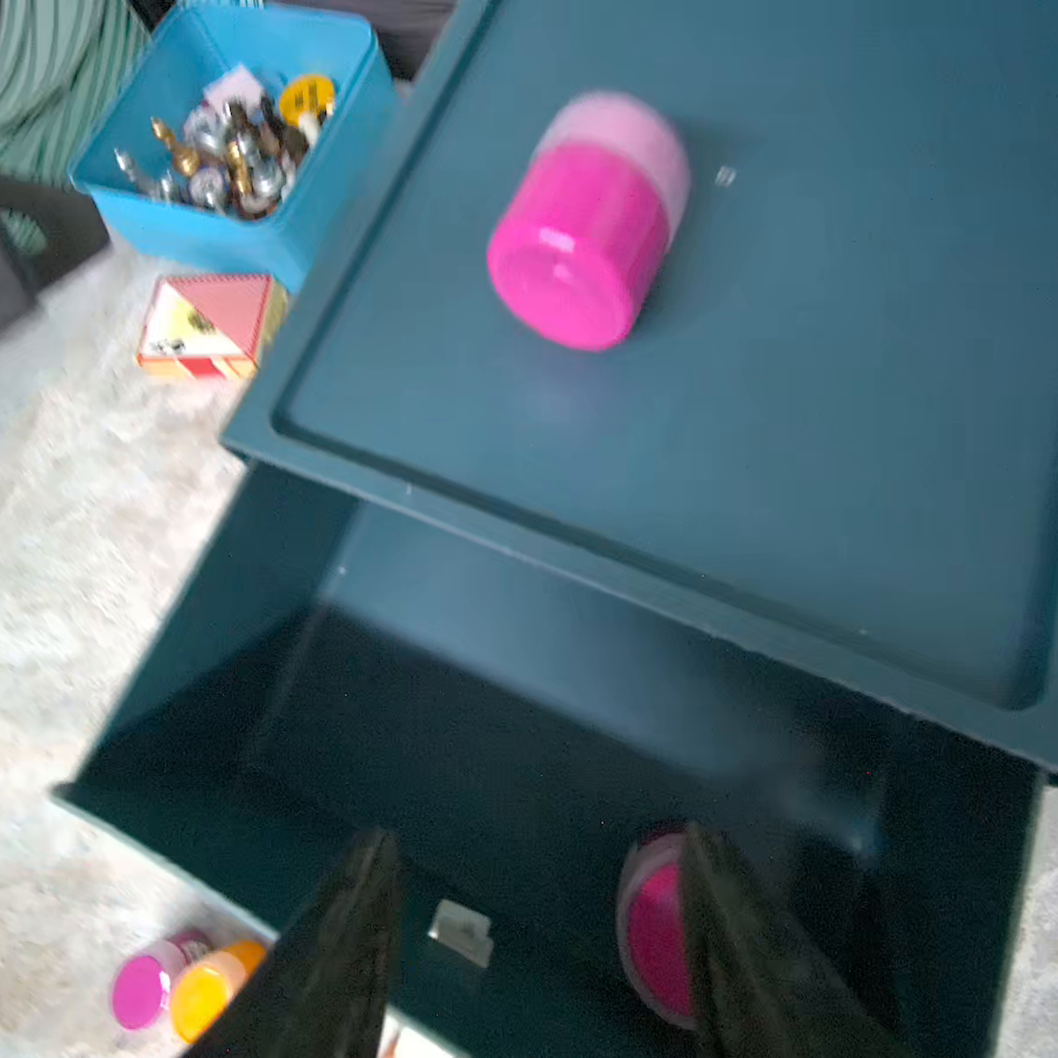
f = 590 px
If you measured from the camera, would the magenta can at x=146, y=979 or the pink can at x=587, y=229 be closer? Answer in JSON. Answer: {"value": "pink can"}
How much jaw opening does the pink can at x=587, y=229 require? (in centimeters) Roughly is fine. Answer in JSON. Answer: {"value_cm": 3}
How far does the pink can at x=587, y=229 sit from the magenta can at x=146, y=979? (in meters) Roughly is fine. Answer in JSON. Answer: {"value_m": 0.37}
